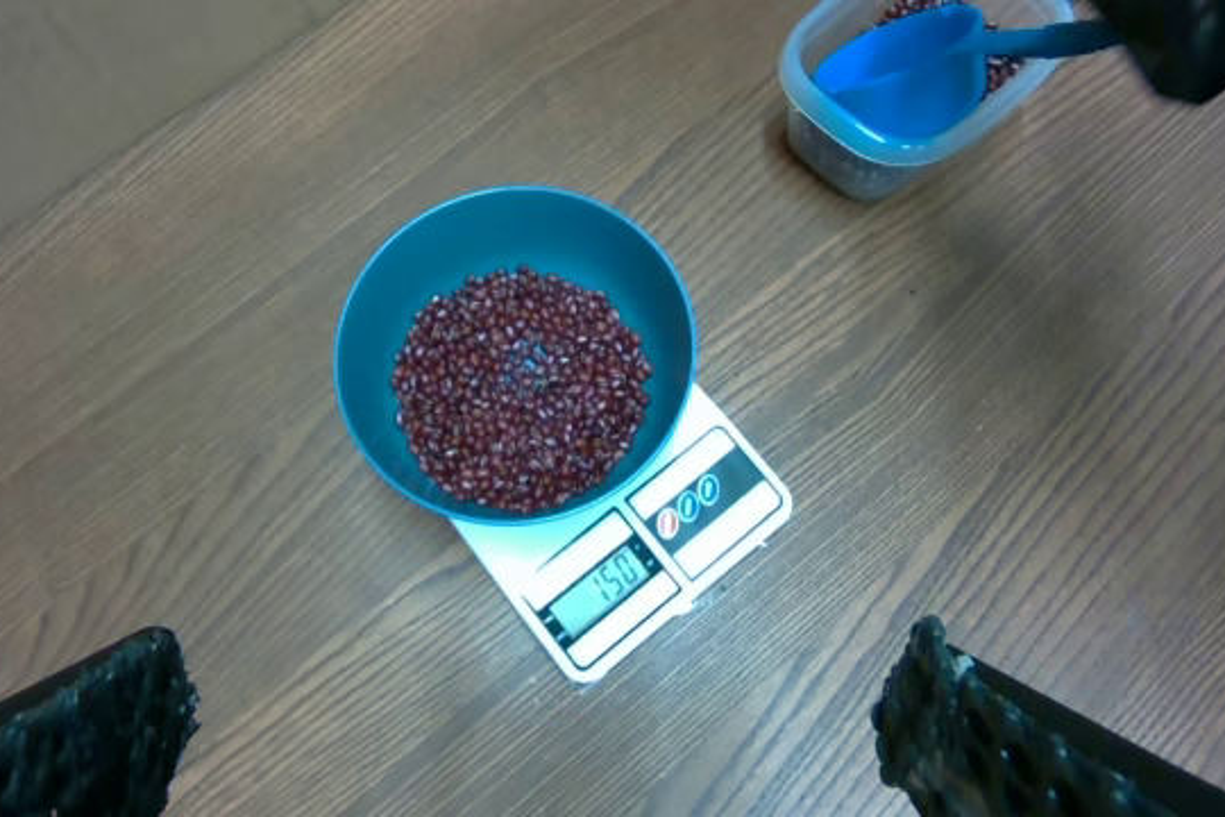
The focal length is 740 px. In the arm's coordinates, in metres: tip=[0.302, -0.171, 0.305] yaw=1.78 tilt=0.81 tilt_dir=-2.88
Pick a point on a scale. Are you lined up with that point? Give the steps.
Scale: pixel (604, 570)
Where the gripper would land if lowered straight down: (578, 678)
Offset right in the picture ≈ 0.014 m
Offset up in the picture ≈ 0.054 m
Picture right, in the arm's axes = (cos(yaw), sin(yaw)) = (cos(1.78), sin(1.78)) = (-0.208, 0.978)
Picture up, in the arm's axes = (-sin(yaw), cos(yaw)) = (-0.978, -0.208)
Move = offset right × picture right + offset up × picture up = 0.014 × (-0.208, 0.978) + 0.054 × (-0.978, -0.208) = (-0.056, 0.002) m
Goal = tip + move = (0.302, -0.171) + (-0.056, 0.002) = (0.246, -0.169) m
Length of the move = √((-0.056)² + 0.002²) = 0.056 m
Lined up (within 0.02 m)? 0.056 ≥ 0.02, so no
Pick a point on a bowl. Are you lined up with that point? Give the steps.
Bowl: pixel (543, 228)
Where the gripper would land if lowered straight down: (578, 678)
Offset right in the picture ≈ -0.016 m
Offset up in the picture ≈ 0.221 m
Picture right, in the arm's axes = (cos(yaw), sin(yaw)) = (cos(1.78), sin(1.78)) = (-0.208, 0.978)
Picture up, in the arm's axes = (-sin(yaw), cos(yaw)) = (-0.978, -0.208)
Move = offset right × picture right + offset up × picture up = -0.016 × (-0.208, 0.978) + 0.221 × (-0.978, -0.208) = (-0.213, -0.062) m
Goal = tip + move = (0.302, -0.171) + (-0.213, -0.062) = (0.089, -0.233) m
Length of the move = √((-0.213)² + (-0.062)²) = 0.222 m
Lined up (within 0.02 m)? 0.222 ≥ 0.02, so no
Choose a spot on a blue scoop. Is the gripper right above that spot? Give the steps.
Blue scoop: pixel (901, 76)
Where the gripper would land if lowered straight down: (578, 678)
Offset right in the picture ≈ 0.184 m
Offset up in the picture ≈ 0.317 m
Picture right, in the arm's axes = (cos(yaw), sin(yaw)) = (cos(1.78), sin(1.78)) = (-0.208, 0.978)
Picture up, in the arm's axes = (-sin(yaw), cos(yaw)) = (-0.978, -0.208)
Move = offset right × picture right + offset up × picture up = 0.184 × (-0.208, 0.978) + 0.317 × (-0.978, -0.208) = (-0.348, 0.114) m
Goal = tip + move = (0.302, -0.171) + (-0.348, 0.114) = (-0.046, -0.057) m
Length of the move = √((-0.348)² + 0.114²) = 0.366 m
Lined up (within 0.02 m)? 0.366 ≥ 0.02, so no
